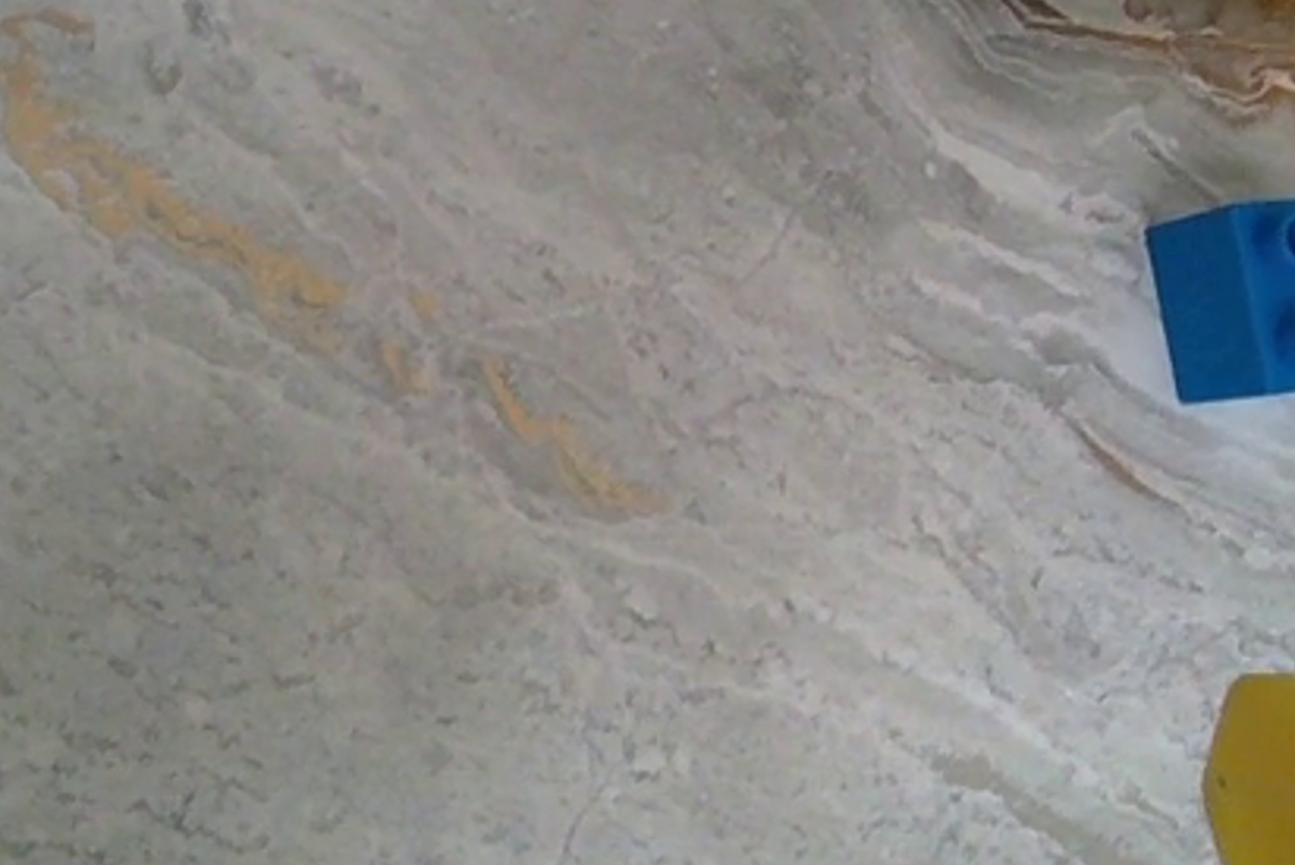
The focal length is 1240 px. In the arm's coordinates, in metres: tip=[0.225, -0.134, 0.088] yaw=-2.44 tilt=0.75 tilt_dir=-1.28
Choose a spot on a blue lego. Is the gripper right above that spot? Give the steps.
Blue lego: pixel (1274, 287)
Where the gripper would land: (395, 670)
Error right in the image ≈ 0.136 m
Error up in the image ≈ 0.056 m
Image right, in the arm's axes = (cos(yaw), sin(yaw)) = (cos(-2.44), sin(-2.44)) = (-0.764, -0.645)
Image up, in the arm's axes = (-sin(yaw), cos(yaw)) = (0.645, -0.764)
Move = error right × image right + error up × image up = 0.136 × (-0.764, -0.645) + 0.056 × (0.645, -0.764) = (-0.068, -0.131) m
New position = tip + move = (0.225, -0.134) + (-0.068, -0.131) = (0.157, -0.265) m
Distance to move = √((-0.068)² + (-0.131)²) = 0.148 m
Lined up (within 0.02 m)? 0.148 ≥ 0.02, so no
